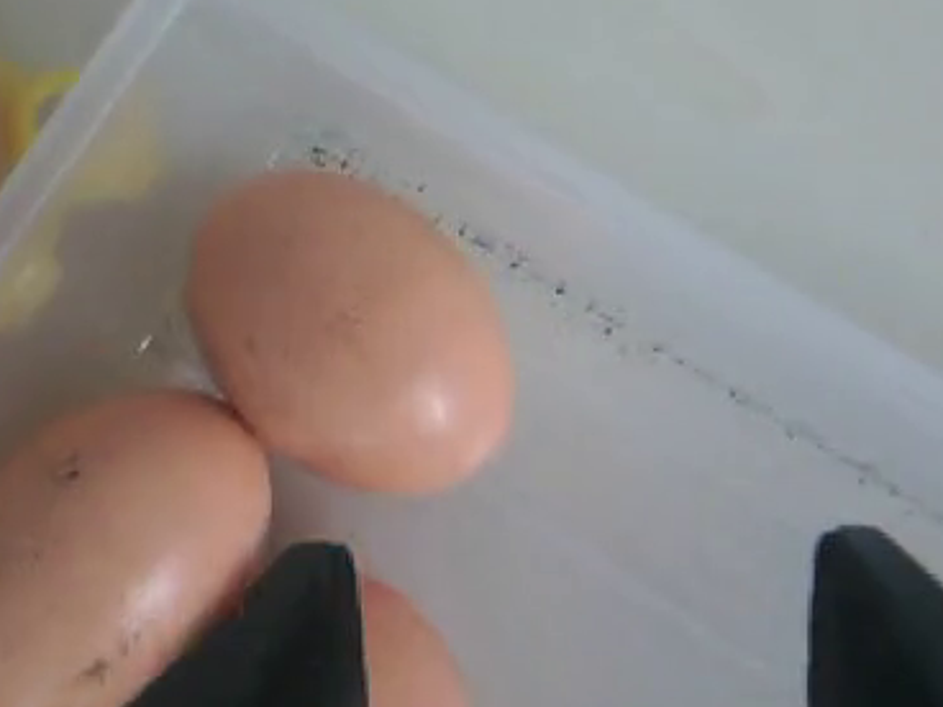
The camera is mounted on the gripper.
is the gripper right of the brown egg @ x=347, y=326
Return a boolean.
true
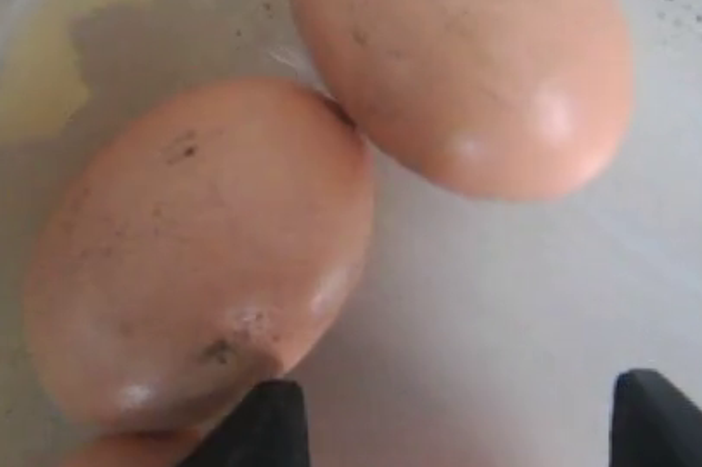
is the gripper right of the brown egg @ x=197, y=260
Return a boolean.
true
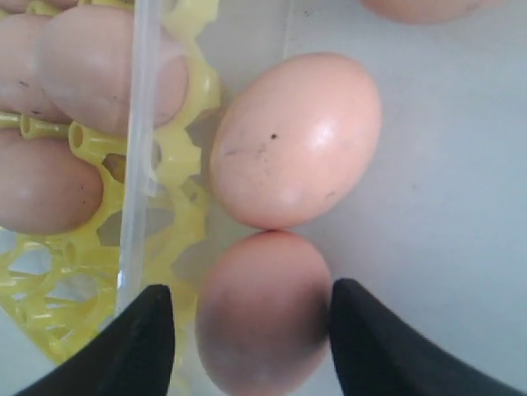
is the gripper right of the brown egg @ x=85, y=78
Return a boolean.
true
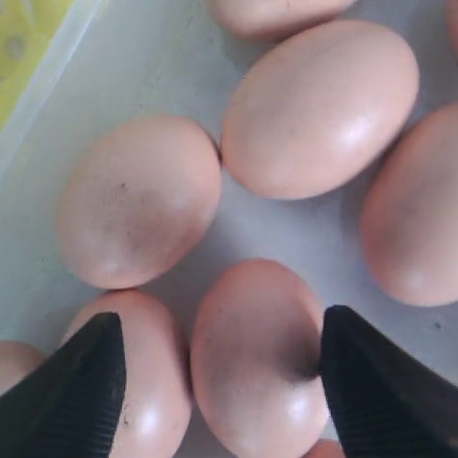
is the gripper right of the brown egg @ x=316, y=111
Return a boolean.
false
